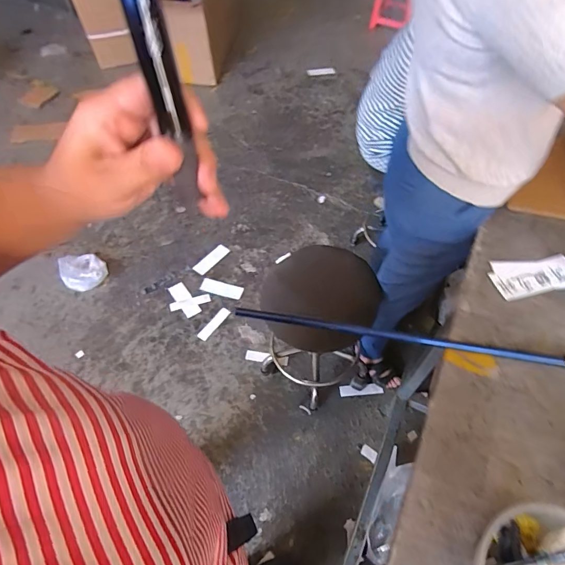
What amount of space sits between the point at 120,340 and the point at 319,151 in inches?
56.54

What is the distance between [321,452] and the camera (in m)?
1.277

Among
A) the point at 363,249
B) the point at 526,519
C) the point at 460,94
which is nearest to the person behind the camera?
the point at 526,519

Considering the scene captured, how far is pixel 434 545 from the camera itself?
446 mm

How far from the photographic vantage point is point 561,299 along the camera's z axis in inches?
26.07

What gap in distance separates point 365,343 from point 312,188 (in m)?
1.049

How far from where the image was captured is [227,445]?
4.263 ft

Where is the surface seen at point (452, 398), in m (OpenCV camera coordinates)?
(0.264, 0.180, 0.568)

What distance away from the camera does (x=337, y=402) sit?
1.368 meters

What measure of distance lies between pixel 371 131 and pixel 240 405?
39.84 inches

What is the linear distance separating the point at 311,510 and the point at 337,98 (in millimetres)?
2281

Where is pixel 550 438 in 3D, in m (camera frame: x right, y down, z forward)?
(0.396, 0.230, 0.521)

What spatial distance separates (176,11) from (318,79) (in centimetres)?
90.0

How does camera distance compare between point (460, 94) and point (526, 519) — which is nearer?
point (526, 519)

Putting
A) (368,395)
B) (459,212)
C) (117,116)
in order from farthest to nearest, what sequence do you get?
(368,395)
(459,212)
(117,116)

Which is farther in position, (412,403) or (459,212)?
(412,403)

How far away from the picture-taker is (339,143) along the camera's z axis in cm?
225.1

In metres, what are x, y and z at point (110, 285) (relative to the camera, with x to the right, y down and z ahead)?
(-0.693, 0.022, 1.670)

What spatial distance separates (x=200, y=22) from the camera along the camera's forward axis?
216.5 centimetres

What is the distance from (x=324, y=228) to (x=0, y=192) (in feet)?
5.458

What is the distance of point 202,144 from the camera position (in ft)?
0.857

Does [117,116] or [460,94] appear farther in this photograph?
[460,94]

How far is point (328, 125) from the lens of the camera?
2.310 meters
